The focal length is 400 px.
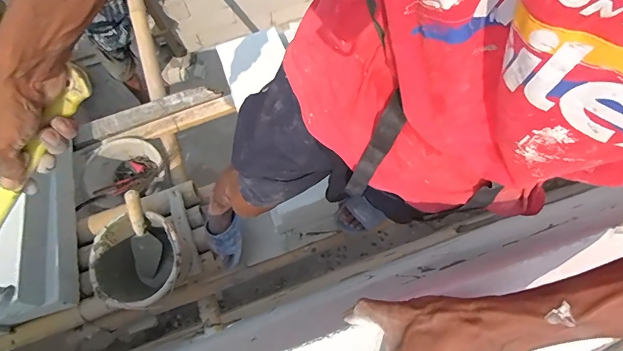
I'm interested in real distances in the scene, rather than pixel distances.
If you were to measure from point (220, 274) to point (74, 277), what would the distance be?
0.401 metres

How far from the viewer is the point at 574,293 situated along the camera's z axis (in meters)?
0.303

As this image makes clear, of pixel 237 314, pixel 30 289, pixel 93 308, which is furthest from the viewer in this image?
pixel 237 314

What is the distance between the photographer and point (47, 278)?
104.9 centimetres

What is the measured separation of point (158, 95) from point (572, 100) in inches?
57.92

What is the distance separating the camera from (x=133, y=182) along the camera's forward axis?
136.4cm

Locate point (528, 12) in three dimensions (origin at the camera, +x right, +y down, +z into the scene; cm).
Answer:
(9.9, -7.5, 18.6)

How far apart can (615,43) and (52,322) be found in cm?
132.5

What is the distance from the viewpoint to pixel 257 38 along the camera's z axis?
124.5cm

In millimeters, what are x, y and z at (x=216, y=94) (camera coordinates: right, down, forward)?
(-332, -282, 1407)

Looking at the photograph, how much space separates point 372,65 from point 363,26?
4.0 centimetres

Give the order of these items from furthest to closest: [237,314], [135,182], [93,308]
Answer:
[237,314] → [135,182] → [93,308]

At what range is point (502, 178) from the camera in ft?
1.098

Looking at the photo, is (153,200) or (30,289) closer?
(30,289)

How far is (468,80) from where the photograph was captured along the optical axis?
270 millimetres

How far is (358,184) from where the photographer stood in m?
0.529

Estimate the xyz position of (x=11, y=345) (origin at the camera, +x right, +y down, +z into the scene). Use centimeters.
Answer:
(-79.7, 45.3, 107.4)

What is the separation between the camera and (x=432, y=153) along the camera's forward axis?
0.411 meters

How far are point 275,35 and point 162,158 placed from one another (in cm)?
54.9

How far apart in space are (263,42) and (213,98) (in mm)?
294

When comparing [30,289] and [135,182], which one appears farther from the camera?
[135,182]

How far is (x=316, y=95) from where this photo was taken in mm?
484
